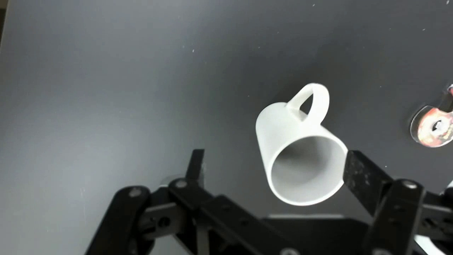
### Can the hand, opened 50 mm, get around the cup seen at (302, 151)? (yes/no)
No

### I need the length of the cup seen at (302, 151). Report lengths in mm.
That's around 128 mm.

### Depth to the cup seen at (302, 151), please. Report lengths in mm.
The cup seen at (302, 151) sits about 346 mm away.

